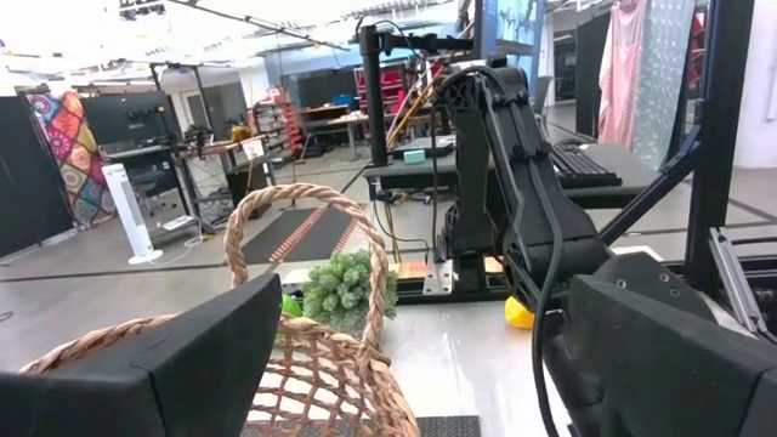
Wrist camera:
Prompt: State the up/down offset of the basket at (x=322, y=380) from the gripper's pointing line in the tool frame. A rough figure will do.
Response: 20cm down.

Prompt: By how much should the gripper move forward to bring its tips level with the handle at (x=293, y=192)? A rough figure will do.
Response: Roughly 17cm.

Prompt: lateral offset of the handle at (x=293, y=192) from the gripper fingers? A rough figure will do.
Response: Around 8cm to the left.

Prompt: does the gripper need to shift left to line up with the basket at (x=322, y=380)
Response: Yes

Prompt: The basket at (x=322, y=380) — how far ahead of the fingertips along the approach axis? A rough figure will do.
Response: Around 19cm forward.

